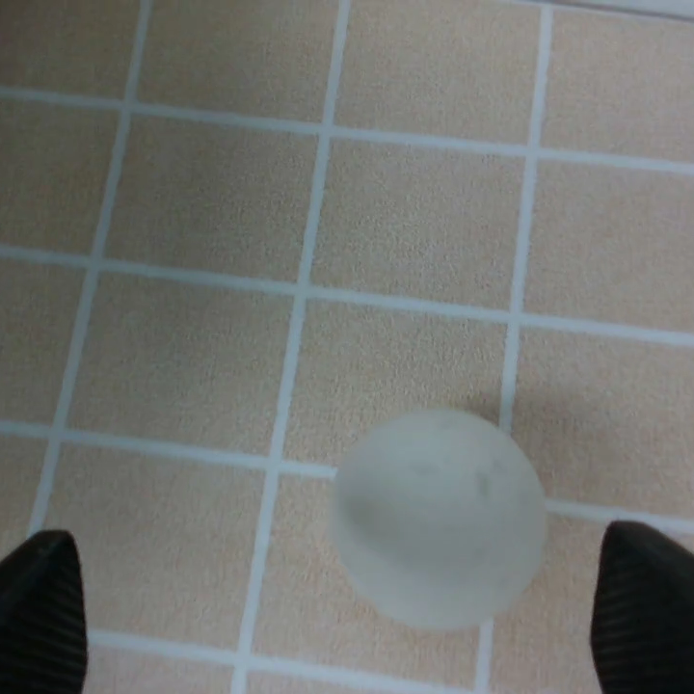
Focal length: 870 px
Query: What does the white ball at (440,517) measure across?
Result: 1.5 inches.
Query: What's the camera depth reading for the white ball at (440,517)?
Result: 5.8 inches.
